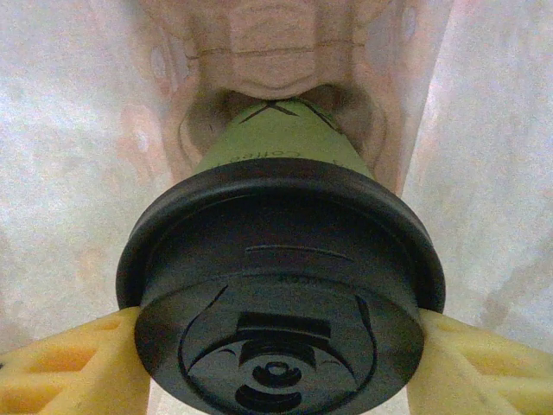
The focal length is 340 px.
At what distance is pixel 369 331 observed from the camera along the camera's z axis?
67 mm

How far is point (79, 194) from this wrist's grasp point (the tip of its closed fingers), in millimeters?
76

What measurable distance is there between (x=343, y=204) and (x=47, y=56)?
0.092 meters

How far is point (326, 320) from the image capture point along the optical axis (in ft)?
0.214

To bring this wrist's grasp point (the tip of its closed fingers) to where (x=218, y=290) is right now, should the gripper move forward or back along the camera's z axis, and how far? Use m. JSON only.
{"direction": "back", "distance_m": 0.032}

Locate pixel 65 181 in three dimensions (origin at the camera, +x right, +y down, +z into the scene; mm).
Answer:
(-64, -8, 102)

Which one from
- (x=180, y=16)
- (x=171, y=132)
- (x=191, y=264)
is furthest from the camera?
(x=171, y=132)

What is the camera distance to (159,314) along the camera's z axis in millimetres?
68

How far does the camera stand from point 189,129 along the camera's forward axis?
16.1cm

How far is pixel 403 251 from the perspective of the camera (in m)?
0.079

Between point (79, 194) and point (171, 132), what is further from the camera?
point (171, 132)

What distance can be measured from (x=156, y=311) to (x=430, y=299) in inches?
2.63

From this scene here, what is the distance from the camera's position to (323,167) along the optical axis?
0.073m

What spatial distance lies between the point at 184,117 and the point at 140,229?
94mm

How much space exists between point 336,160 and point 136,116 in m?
0.094

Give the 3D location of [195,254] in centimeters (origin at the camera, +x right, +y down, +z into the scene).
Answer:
(-1.6, 0.9, 6.7)

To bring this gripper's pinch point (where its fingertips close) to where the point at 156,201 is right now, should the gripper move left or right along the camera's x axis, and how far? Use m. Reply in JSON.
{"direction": "left", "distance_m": 0.029}

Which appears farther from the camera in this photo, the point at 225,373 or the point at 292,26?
the point at 292,26

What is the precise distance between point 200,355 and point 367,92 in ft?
0.421

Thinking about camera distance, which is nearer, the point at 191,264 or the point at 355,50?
the point at 191,264

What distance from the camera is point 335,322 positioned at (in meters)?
0.065

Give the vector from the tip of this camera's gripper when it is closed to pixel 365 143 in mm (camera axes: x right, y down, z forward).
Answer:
(43, -65, 72)

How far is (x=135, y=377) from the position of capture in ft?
0.261

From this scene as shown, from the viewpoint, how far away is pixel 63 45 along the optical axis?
0.100 meters

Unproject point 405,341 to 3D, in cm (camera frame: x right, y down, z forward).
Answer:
(2.8, 2.9, 7.2)

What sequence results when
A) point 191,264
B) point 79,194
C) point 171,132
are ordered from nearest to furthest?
point 191,264 → point 79,194 → point 171,132

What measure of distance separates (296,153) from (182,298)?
44 millimetres
